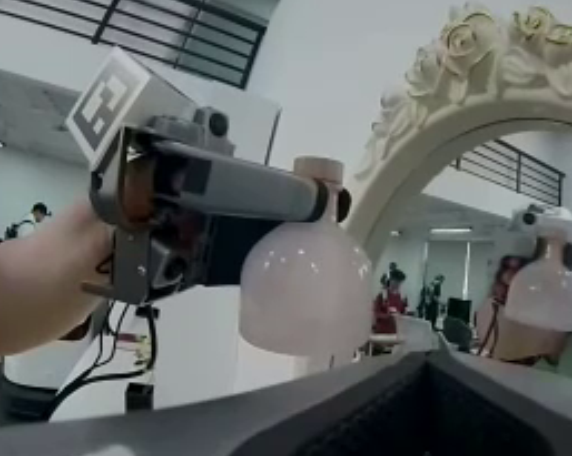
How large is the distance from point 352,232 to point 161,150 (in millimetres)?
238

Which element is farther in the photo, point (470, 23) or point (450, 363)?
point (470, 23)

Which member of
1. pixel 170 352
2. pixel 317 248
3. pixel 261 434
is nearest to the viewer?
pixel 261 434

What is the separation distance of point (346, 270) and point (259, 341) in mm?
62

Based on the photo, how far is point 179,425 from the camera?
0.07 meters

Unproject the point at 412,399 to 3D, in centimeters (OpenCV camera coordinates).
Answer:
(3.5, 5.5, 9.6)

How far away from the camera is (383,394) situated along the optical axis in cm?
8.9

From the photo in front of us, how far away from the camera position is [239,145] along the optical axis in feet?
3.92

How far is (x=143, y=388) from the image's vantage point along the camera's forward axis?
3.748 feet

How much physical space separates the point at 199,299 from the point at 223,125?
3.111 ft

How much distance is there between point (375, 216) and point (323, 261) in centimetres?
20.7

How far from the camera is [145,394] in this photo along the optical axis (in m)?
1.12

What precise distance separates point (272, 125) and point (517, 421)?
1246 mm

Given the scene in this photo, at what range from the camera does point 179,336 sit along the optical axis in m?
1.11

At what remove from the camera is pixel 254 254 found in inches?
7.79

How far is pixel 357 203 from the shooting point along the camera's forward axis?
369 mm

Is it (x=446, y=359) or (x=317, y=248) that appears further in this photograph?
(x=317, y=248)

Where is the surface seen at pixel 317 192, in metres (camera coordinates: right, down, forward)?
(0.016, -0.019, 0.188)

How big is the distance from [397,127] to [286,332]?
213 mm

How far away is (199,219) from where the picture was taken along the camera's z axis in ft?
0.83

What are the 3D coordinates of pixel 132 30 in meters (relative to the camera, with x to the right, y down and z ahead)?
(-1.822, -2.033, 3.502)

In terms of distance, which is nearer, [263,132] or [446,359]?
[446,359]

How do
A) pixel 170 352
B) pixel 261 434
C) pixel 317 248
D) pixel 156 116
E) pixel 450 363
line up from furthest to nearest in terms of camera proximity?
1. pixel 170 352
2. pixel 156 116
3. pixel 317 248
4. pixel 450 363
5. pixel 261 434
